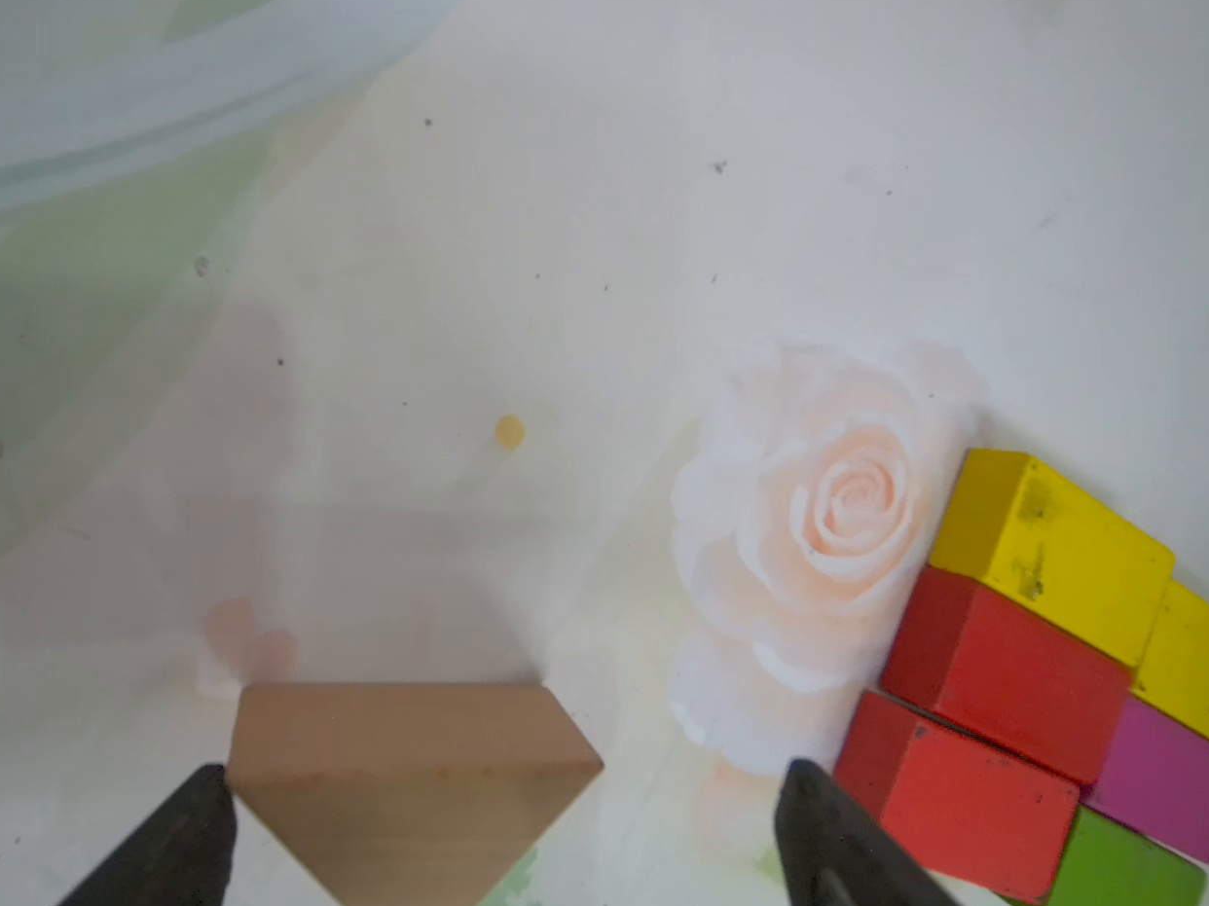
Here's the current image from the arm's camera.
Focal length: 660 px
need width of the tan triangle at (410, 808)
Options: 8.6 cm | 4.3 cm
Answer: 4.3 cm
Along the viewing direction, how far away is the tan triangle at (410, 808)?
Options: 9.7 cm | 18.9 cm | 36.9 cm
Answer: 9.7 cm
